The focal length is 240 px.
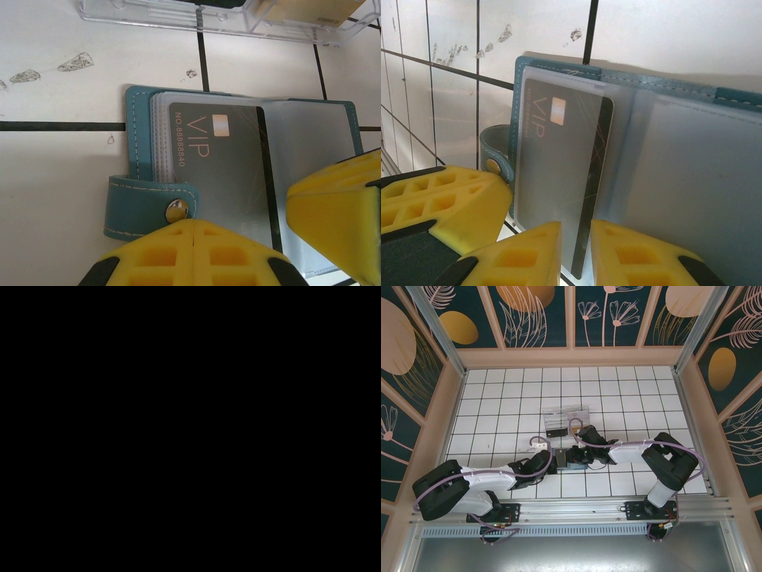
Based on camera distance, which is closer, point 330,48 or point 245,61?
point 245,61

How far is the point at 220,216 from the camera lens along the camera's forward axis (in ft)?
0.359

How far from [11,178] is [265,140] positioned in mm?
115

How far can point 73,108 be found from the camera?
0.336 feet

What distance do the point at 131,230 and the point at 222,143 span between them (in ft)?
0.191

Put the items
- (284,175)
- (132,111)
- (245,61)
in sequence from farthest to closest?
(245,61), (284,175), (132,111)

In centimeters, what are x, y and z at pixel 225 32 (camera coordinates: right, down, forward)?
(2.1, -6.7, 14.5)

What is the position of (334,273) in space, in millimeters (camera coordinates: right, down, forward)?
(88, 79, 144)

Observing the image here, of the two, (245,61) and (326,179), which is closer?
(326,179)

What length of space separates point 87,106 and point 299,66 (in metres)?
0.143

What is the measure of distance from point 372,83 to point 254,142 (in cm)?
15.6

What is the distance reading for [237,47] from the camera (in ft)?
0.484

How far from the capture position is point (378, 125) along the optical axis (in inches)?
7.73

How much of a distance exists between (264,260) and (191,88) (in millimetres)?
92

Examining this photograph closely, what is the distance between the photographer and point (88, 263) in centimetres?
9.4

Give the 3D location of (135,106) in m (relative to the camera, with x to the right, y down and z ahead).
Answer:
(-0.024, -0.016, 0.107)

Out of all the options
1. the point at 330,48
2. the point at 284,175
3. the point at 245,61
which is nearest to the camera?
the point at 284,175

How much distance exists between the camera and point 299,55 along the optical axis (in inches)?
6.72

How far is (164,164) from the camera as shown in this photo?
0.105 m

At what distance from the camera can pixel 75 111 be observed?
0.336 feet

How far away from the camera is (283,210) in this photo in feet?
0.403

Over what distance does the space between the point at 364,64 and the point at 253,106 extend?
0.147m
